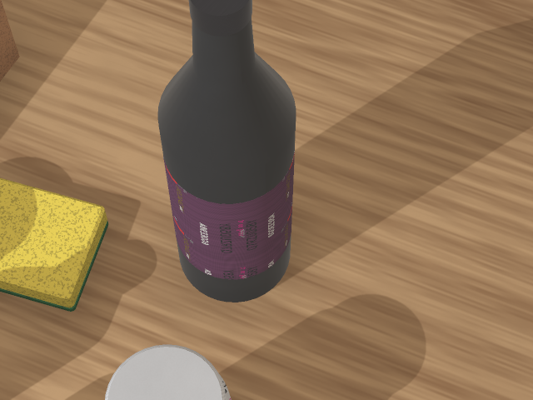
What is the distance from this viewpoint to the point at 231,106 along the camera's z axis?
2.109 feet

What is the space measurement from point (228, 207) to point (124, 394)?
119 mm

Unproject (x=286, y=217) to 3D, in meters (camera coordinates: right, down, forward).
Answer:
(0.013, 0.011, 0.770)

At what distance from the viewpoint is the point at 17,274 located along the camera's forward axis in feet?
2.691

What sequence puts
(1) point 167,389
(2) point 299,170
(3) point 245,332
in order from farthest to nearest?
1. (2) point 299,170
2. (3) point 245,332
3. (1) point 167,389

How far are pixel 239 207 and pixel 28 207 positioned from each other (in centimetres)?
19.6

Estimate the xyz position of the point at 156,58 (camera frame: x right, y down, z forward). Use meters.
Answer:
(-0.080, -0.104, 0.923)

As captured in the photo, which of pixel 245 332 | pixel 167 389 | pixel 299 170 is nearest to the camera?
pixel 167 389

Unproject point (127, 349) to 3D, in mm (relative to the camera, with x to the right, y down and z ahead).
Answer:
(-91, 98, 824)

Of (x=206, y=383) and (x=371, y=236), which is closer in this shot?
(x=206, y=383)

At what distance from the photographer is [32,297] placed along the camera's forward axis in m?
0.835

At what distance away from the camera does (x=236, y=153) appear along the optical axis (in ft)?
2.176

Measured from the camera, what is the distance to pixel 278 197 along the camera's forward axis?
28.57 inches

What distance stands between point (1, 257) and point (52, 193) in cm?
5.6

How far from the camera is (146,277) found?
33.34 inches

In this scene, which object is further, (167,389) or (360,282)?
(360,282)

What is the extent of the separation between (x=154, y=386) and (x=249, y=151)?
13.8cm

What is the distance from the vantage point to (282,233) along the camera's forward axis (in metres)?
0.781

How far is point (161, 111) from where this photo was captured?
68.3 centimetres

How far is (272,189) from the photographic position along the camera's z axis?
70.9cm

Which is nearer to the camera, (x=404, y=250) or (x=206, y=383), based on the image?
(x=206, y=383)

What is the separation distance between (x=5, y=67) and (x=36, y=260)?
16.6 centimetres

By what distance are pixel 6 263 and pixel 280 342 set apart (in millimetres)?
187
